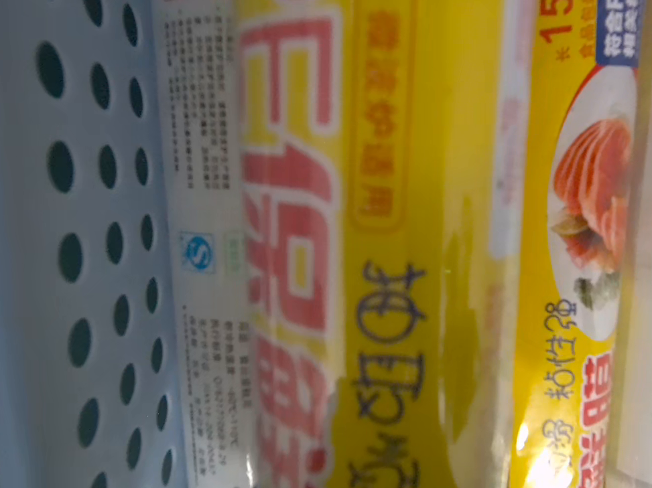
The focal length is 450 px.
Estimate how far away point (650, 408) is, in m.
0.122
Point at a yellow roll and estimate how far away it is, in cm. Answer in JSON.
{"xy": [393, 216], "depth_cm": 5.6}
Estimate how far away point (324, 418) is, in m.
0.060
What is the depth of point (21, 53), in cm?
7.1
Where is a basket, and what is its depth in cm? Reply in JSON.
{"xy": [79, 216], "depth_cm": 8.2}
